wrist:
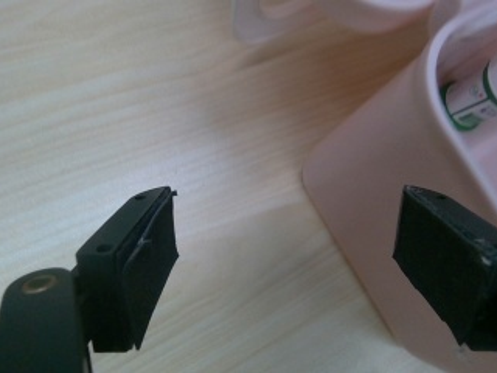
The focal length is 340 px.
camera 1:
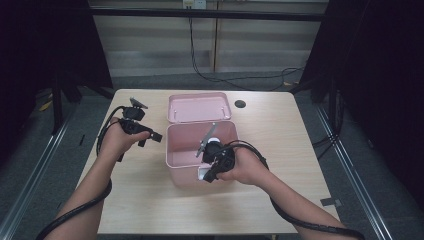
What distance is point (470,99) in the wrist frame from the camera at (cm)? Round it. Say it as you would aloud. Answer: twenty-two centimetres
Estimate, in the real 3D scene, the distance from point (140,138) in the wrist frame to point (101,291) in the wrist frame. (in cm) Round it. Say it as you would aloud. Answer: fifteen centimetres
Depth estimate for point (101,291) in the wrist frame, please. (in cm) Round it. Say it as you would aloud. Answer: seven centimetres
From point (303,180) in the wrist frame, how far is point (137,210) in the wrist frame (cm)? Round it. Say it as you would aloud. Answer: fourteen centimetres
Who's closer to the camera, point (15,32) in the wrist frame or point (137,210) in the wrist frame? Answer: point (137,210) in the wrist frame
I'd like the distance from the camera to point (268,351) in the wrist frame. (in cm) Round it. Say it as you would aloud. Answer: nineteen centimetres
